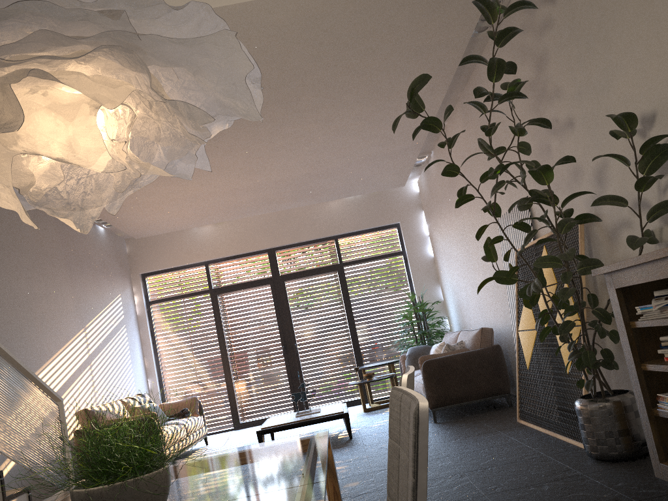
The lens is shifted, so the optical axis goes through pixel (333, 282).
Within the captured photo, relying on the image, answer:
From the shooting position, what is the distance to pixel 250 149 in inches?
260

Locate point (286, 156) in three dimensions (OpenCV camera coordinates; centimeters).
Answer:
(-58, -154, 707)

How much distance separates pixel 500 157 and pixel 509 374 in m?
2.63

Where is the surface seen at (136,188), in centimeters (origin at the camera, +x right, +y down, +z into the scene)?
(-61, -29, 178)

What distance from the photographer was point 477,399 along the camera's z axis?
6.35m

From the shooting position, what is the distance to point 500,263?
641 centimetres

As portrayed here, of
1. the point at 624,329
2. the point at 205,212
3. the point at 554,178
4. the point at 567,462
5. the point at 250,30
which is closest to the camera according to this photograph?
the point at 624,329

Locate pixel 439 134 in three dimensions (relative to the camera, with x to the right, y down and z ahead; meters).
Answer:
(1.42, -2.00, 7.81)

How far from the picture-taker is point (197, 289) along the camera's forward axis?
1000 cm

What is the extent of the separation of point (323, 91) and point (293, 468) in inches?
177

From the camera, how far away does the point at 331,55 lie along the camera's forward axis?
4.86 m

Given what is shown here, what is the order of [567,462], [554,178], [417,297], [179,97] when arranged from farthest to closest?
[417,297], [554,178], [567,462], [179,97]

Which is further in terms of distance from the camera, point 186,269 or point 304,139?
point 186,269

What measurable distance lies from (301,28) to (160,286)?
6594 millimetres

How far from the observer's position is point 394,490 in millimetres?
1179

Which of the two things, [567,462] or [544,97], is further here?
[544,97]

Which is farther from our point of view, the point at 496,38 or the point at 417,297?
the point at 417,297

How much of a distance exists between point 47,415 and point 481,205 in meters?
4.87

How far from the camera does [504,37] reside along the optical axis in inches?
150

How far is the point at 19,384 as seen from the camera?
13.2 feet

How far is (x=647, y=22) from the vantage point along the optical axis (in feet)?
10.2

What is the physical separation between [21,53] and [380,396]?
354 inches

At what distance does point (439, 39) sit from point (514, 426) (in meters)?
3.49
